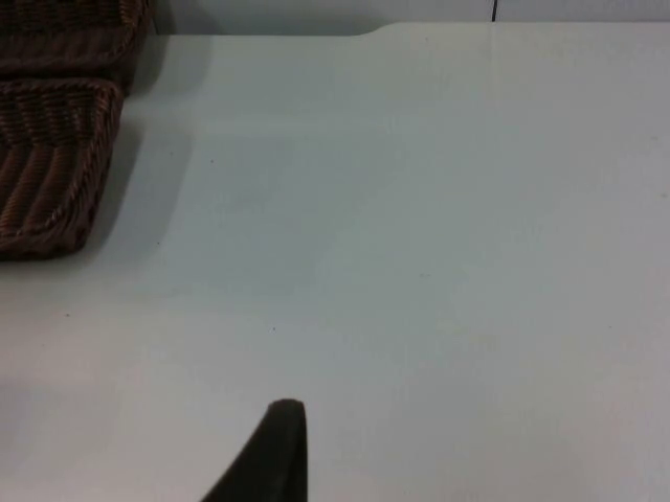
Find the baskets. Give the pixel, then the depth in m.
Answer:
[53,158], 0.589 m

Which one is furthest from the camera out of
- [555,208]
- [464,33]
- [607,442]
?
[464,33]

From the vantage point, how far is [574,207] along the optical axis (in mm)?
528

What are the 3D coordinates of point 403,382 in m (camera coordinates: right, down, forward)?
(0.047, 0.077, 0.433)

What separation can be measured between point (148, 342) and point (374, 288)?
17.2cm

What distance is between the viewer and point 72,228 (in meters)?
0.491

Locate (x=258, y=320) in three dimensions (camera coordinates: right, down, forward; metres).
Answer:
(-0.056, 0.038, 0.474)

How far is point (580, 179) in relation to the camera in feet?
1.803

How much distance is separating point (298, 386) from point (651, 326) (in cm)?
24.9

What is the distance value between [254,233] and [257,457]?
447mm

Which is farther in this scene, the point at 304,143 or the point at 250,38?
the point at 250,38

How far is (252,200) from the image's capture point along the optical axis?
21.96 inches

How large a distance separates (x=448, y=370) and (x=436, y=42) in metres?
0.413

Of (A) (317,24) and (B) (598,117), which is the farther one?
(A) (317,24)

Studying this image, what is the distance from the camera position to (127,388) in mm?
444

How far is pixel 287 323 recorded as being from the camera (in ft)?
1.543

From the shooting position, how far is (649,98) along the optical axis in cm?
61.4

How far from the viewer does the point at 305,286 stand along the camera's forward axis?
0.492m
